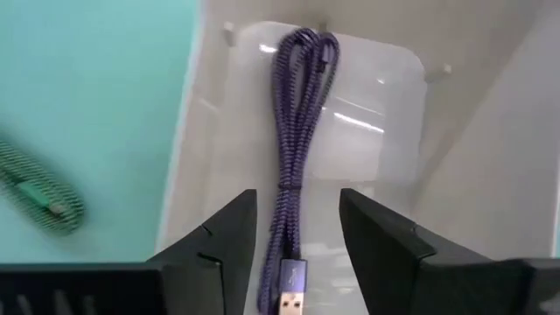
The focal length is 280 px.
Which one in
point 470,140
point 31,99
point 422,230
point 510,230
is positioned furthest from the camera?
point 31,99

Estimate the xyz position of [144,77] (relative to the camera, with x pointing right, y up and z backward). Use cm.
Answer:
(-7.8, 4.6, -16.6)

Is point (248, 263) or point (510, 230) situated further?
point (510, 230)

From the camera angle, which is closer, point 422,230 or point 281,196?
point 422,230

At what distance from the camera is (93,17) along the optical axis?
165 mm

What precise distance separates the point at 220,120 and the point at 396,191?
11.3 centimetres

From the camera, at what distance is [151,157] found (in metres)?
0.17

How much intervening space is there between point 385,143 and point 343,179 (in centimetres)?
3.3

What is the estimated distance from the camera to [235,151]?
0.17 metres

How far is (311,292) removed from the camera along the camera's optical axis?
165 mm

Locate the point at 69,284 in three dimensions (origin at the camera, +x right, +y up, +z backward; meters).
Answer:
(-0.025, -0.016, -0.034)

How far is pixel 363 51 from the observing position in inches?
6.73

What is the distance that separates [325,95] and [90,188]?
0.15 metres

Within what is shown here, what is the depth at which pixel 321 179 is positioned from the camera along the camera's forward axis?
0.17 metres

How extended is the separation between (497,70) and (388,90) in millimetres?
55

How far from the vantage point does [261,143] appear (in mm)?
166

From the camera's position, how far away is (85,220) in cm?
16.2
